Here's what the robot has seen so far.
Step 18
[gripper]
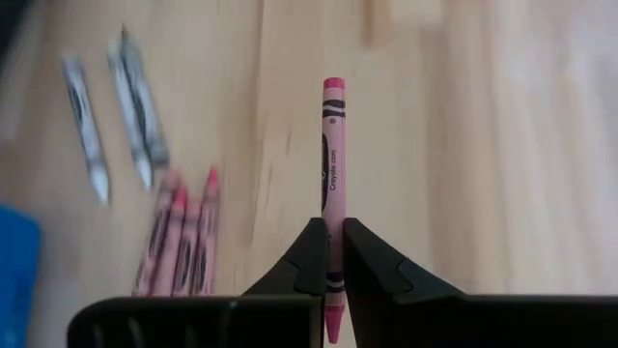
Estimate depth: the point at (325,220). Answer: 4 in
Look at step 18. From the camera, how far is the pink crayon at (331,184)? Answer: 4 in
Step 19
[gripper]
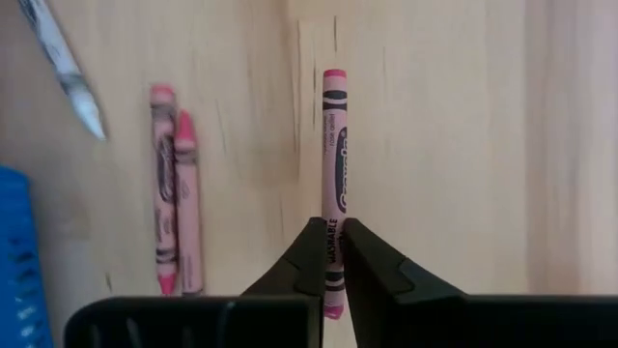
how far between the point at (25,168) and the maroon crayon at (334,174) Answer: 5 in
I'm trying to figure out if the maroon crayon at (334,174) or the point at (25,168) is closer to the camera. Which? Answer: the maroon crayon at (334,174)
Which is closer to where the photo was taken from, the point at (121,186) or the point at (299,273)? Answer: the point at (299,273)
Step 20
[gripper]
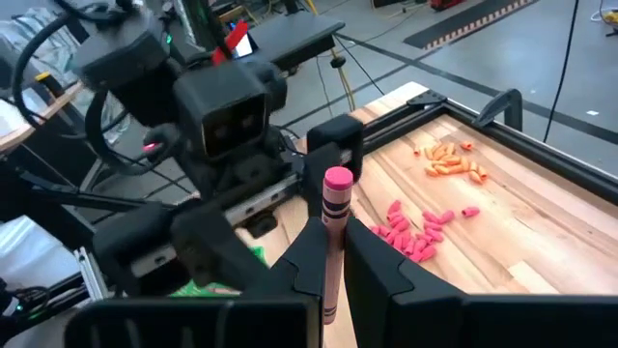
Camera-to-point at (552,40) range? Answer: 91 in
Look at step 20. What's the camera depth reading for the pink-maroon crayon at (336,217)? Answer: 4 in
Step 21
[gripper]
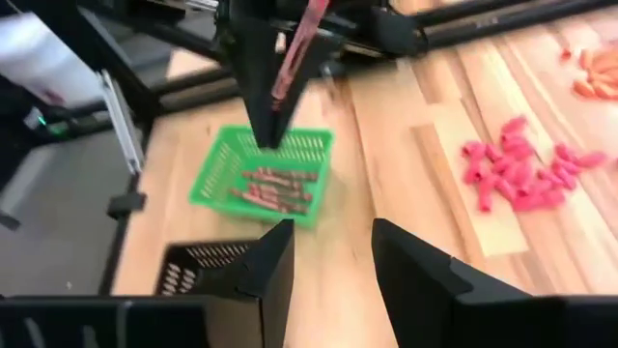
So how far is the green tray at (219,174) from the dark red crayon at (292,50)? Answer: 10 in
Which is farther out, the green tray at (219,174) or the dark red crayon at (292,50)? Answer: the green tray
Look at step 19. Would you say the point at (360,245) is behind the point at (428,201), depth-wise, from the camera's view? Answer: no
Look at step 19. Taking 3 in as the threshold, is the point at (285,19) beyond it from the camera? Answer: yes
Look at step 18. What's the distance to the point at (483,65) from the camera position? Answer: 9 in
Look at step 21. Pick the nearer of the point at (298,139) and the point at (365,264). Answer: the point at (365,264)
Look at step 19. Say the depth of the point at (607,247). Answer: 6 in
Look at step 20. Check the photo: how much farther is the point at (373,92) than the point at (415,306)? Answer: 105 in
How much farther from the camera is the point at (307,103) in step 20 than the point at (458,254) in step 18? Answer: 110 in
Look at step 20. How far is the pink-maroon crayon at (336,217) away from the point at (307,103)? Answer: 117 in
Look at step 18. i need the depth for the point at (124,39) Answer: 8 in
